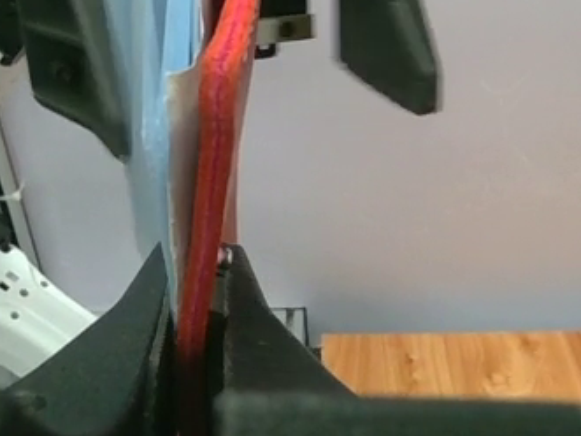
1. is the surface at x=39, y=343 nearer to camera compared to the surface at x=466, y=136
Yes.
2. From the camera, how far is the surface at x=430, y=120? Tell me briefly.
Depth: 28.3 in.
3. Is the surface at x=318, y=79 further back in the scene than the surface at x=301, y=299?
No.
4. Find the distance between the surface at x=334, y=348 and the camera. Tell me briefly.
31.1 in.
